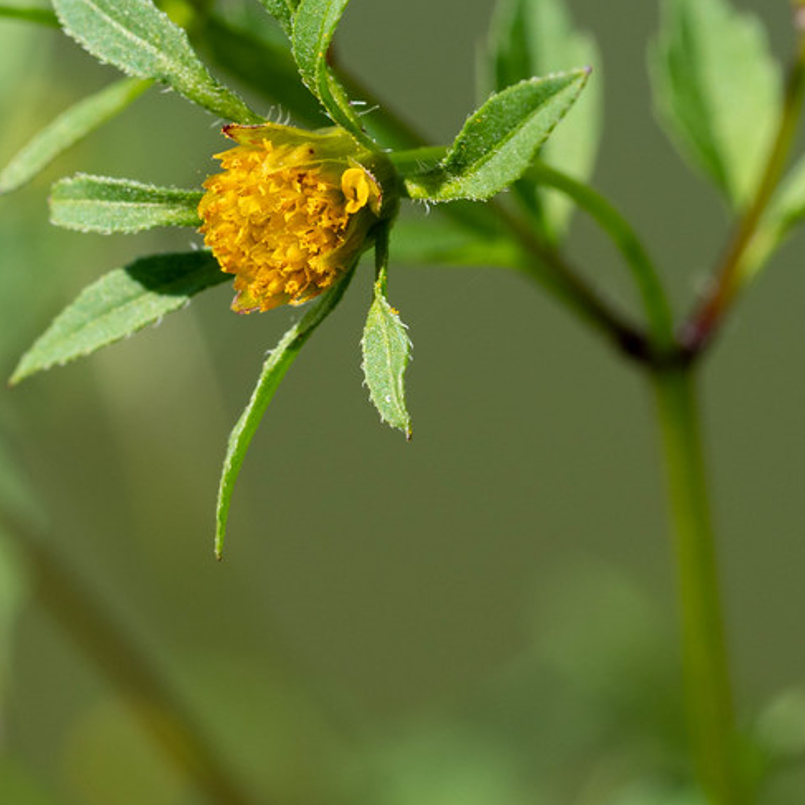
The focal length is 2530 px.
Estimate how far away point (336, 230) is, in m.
0.15
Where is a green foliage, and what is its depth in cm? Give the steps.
Position in the image: (265, 400)
Edge pixels: (217, 556), (349, 275)
Apparent span = √((349 − 217)² + (556 − 275)²) = 310 px
Real span ≈ 1.7 cm
Distance from the camera = focal length × real span / apparent span = 2530 × 1.7 / 310 = 13.9 cm
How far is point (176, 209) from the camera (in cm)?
15.4
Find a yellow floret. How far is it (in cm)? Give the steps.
Position in the image: (286, 214)
Edge pixels: (245, 311), (318, 134)
Apparent span = √((318 − 245)² + (311 − 134)²) = 191 px
Real span ≈ 1.2 cm
Distance from the camera = focal length × real span / apparent span = 2530 × 1.2 / 191 = 15.9 cm
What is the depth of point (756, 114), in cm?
17.6
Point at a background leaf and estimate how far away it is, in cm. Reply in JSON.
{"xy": [714, 80], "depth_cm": 17.8}
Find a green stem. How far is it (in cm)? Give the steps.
Position in the image: (622, 245)
Edge pixels: (549, 164), (671, 342)
Apparent span = √((671 − 549)² + (342 − 164)²) = 216 px
Real span ≈ 1.3 cm
Distance from the camera = focal length × real span / apparent span = 2530 × 1.3 / 216 = 15.2 cm
